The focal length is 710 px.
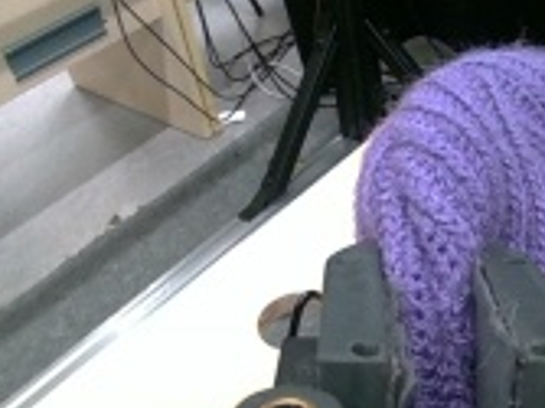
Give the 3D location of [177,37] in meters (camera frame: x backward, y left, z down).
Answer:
(-1.614, 0.200, -0.360)

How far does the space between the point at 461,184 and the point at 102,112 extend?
6.229 feet

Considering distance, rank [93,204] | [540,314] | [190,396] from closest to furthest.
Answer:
[540,314] → [190,396] → [93,204]

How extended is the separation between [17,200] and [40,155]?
0.584 feet

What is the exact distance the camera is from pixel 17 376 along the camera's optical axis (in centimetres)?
127.8

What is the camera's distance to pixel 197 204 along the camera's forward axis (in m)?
1.56

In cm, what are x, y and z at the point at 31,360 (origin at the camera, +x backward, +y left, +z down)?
(-130.3, 42.8, 28.3)

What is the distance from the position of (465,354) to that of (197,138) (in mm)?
1685

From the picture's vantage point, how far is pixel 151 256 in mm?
1457

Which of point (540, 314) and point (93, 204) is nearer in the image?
point (540, 314)

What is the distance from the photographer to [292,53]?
2000 mm

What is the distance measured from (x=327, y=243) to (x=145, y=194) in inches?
45.37

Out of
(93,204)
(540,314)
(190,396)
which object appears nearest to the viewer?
(540,314)

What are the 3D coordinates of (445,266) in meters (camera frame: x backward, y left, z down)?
(-0.093, -0.023, 0.008)

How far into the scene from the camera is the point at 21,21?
1.36 meters

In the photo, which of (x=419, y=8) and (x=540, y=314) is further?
(x=419, y=8)

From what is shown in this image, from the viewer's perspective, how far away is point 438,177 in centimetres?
10.2

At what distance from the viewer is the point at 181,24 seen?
1.60m

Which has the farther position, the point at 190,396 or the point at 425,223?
the point at 190,396

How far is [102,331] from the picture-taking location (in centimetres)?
132.0

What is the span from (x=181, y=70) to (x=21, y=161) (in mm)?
470

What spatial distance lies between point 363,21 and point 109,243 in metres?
0.69

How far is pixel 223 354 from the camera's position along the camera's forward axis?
44.9 cm
